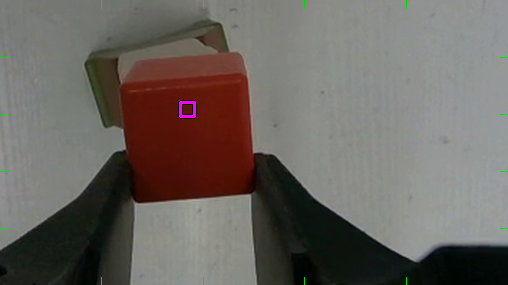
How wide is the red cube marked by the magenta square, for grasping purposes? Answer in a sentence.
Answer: The breadth of the red cube marked by the magenta square is about 1.2 in.
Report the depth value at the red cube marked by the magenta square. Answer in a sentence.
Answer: From the viewpoint of this photo, the red cube marked by the magenta square is 5.3 in away.
